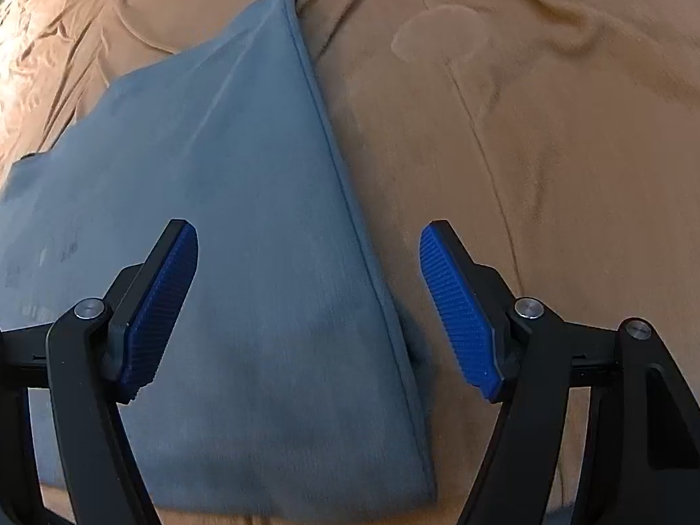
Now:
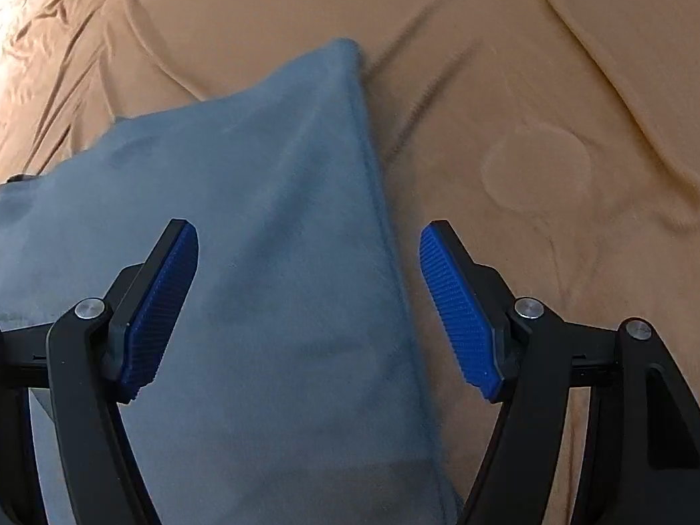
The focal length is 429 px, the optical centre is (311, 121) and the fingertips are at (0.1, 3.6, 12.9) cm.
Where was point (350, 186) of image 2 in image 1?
[288, 78]
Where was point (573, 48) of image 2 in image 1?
out of view
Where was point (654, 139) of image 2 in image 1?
out of view
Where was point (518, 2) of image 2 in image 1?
out of view
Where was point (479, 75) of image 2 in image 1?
out of view
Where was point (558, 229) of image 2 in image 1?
[459, 71]
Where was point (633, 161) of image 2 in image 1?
[520, 12]
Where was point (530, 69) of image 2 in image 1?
out of view
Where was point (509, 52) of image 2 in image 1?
out of view
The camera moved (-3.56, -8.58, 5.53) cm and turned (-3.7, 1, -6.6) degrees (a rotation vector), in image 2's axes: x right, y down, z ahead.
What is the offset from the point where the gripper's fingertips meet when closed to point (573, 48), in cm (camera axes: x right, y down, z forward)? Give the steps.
Same point in image 1: out of view, so can't triangulate
Estimated depth ≈ 22.7 cm
Right of the camera ≈ 16.2 cm
Down from the camera ≈ -4.5 cm
From the fingertips = (right, down, depth) − fingertips = (16.2, -4.5, 22.7) − (0.1, 3.6, 12.9) = (16.1, -8.1, 9.8) cm
If I closed now, would that point be between the fingertips? no
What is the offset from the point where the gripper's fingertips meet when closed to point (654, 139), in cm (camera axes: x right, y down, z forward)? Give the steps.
Same point in image 1: out of view, so can't triangulate
Estimated depth ≈ 17.5 cm
Right of the camera ≈ 18.5 cm
Down from the camera ≈ 1.0 cm
From the fingertips = (right, down, depth) − fingertips = (18.5, 1.0, 17.5) − (0.1, 3.6, 12.9) = (18.4, -2.6, 4.6) cm
If I closed now, would that point be between the fingertips? no
